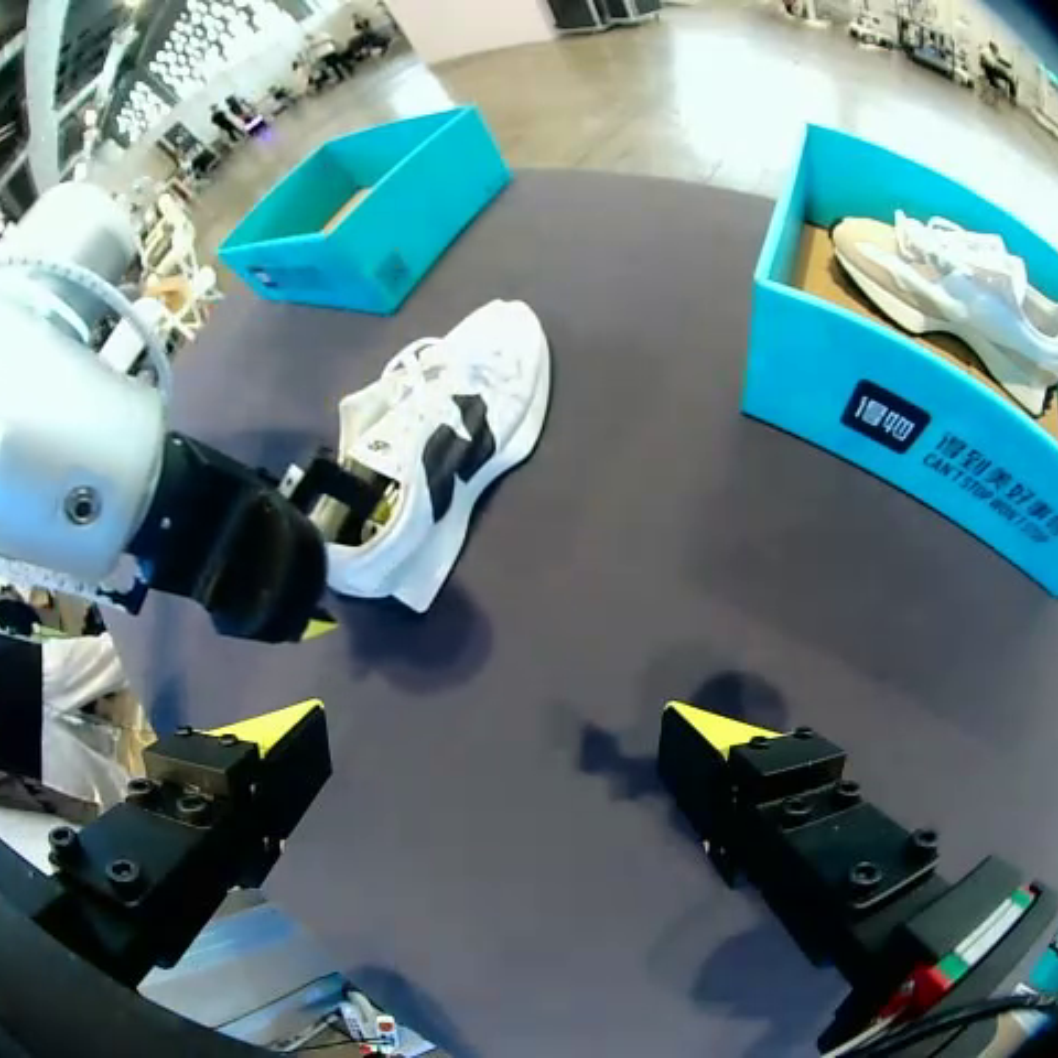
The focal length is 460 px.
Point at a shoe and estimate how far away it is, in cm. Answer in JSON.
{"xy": [452, 417], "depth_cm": 32.4}
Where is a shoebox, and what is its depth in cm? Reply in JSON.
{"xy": [360, 221], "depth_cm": 40.1}
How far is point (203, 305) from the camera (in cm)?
193.9
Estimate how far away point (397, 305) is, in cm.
50.4
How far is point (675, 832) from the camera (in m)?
0.26
